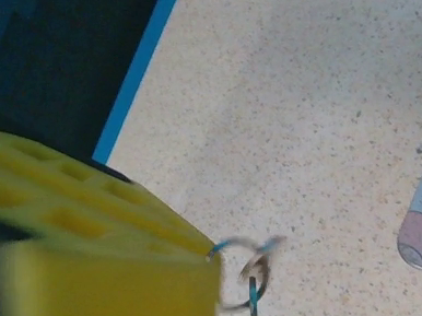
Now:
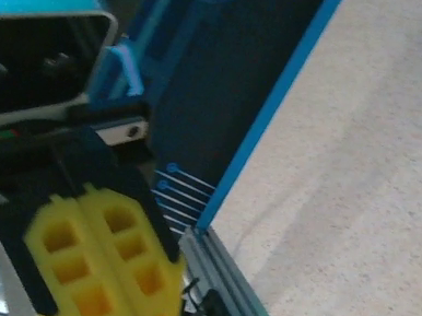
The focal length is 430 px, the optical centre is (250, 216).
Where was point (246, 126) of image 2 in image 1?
[93, 137]
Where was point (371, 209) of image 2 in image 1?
[247, 227]
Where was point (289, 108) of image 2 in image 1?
[139, 113]
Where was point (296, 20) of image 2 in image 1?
[134, 10]
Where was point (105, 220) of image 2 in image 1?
moved
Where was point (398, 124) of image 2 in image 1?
[263, 124]
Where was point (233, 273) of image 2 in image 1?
out of view
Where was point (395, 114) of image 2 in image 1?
[258, 113]
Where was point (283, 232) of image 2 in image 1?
hidden
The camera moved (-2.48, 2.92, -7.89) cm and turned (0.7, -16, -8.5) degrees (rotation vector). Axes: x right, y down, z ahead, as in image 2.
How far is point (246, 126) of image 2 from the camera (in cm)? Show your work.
Match in image 1: (93, 137)
Lens distortion: small
Corrected for the turn = (93, 137) rotated by (-0.7, 16, 8.5) degrees = (231, 134)
Parallax in x = 231 - 246 = -15 px
Pixels from centre = 231 - 250 = -19 px
Depth = (focal length * move right - pixels from centre * move ahead) / parallax = (430 * (-2.48) - (-19) * (-7.89)) / (-15) = (-1066.4 - 149.91) / (-15) = -1216.31 / (-15) = 81.1 cm
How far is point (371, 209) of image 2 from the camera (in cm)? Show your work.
Match in image 1: (247, 227)
Lens distortion: small
Corrected for the turn = (247, 227) rotated by (-0.7, 16, 8.5) degrees = (368, 241)
Parallax in y = 241 - 209 = 32 px
Pixels from centre = 241 - 216 = 25 px
Depth = (focal length * move down - pixels from centre * move ahead) / parallax = (430 * 2.92 - 25 * (-7.89)) / 32 = (1255.6 - (-197.25)) / 32 = 1452.85 / 32 = 45.4 cm
